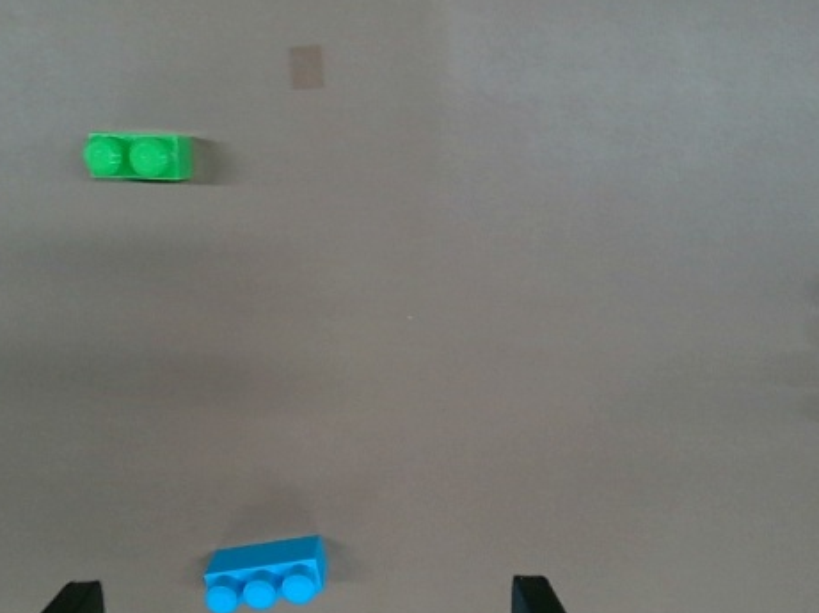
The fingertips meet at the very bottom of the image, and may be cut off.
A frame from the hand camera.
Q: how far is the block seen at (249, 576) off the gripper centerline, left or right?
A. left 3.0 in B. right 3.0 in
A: A
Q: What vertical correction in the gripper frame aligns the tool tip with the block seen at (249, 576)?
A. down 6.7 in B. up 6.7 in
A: A
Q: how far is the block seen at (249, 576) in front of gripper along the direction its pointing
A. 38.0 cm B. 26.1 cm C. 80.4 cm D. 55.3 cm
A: A
